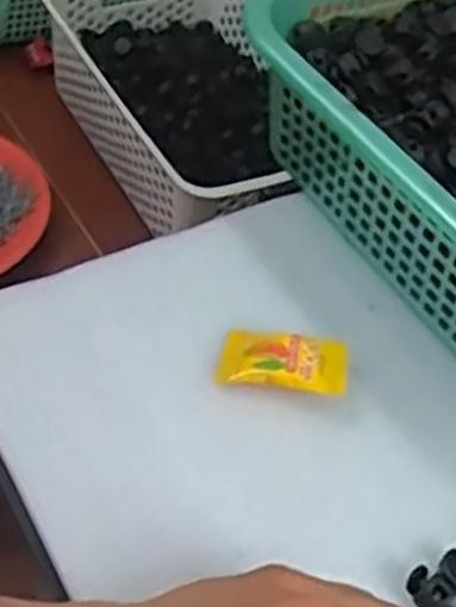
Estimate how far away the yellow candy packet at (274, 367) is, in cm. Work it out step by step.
Edge pixels: (219, 355), (348, 369)
True size ≈ 6.2 cm
Size in pixels = √((348 - 219)² + (369 - 355)²) = 130 px
Focal length ≈ 940 px
Distance = focal length · true size / size in pixels = 940 · 6.2 / 130 = 44.8 cm
